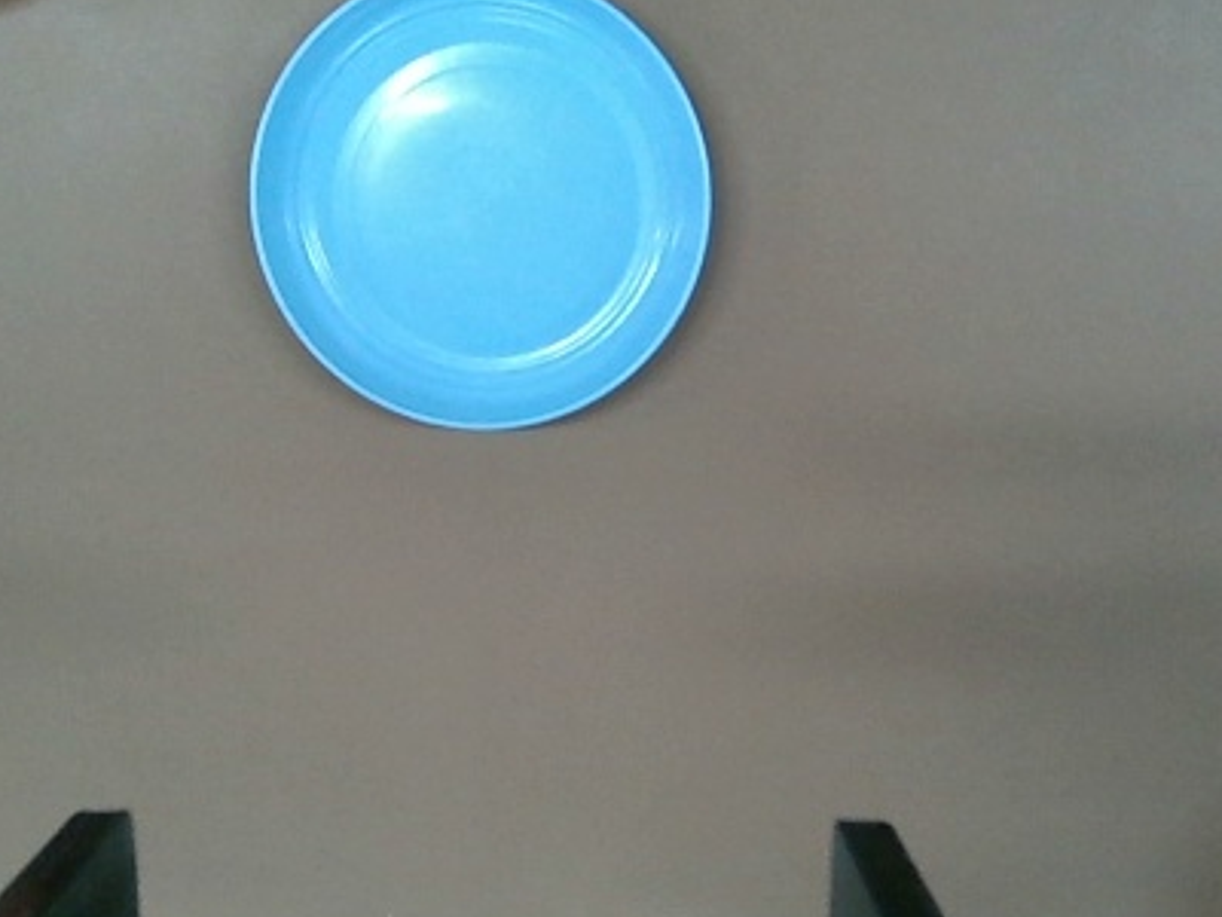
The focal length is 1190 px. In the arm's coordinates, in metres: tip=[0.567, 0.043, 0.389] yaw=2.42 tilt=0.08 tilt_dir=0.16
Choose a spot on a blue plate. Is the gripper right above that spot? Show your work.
Blue plate: at (481, 154)
Going straight down, the gripper lands at: (583, 402)
Gap right in the picture: about -0.045 m
Gap up in the picture: about 0.110 m
Picture right, in the arm's axes = (cos(yaw), sin(yaw)) = (cos(2.42), sin(2.42)) = (-0.751, 0.661)
Picture up, in the arm's axes = (-sin(yaw), cos(yaw)) = (-0.661, -0.751)
Move = gap right * picture right + gap up * picture up = -0.045 * (-0.751, 0.661) + 0.110 * (-0.661, -0.751) = (-0.039, -0.112) m
Target = tip + move = (0.567, 0.043) + (-0.039, -0.112) = (0.528, -0.069) m
Length of the move = sqrt((-0.039)^2 + (-0.112)^2) = 0.119 m
Lined up (within 0.02 m)? 0.119 >= 0.02, so no
